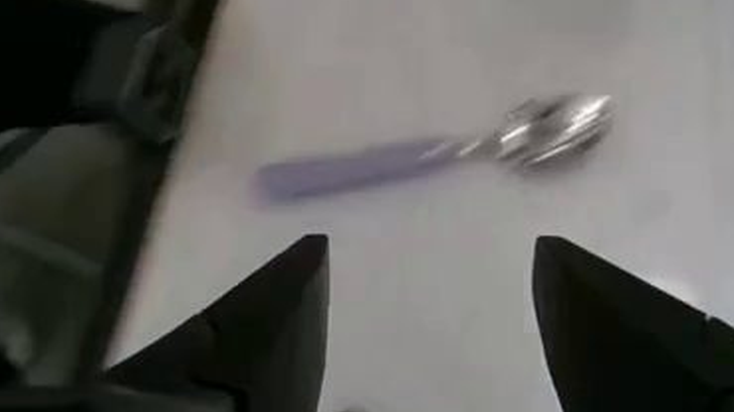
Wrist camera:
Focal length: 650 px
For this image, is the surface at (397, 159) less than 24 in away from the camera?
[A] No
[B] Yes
B

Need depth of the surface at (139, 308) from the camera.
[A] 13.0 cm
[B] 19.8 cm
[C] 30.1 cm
C

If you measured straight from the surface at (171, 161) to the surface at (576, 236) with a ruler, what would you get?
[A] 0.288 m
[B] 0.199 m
B

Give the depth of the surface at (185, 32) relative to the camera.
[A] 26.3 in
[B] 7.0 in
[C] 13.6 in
C

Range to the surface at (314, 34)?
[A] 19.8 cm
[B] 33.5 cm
B

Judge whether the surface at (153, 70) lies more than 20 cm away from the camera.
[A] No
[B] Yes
B

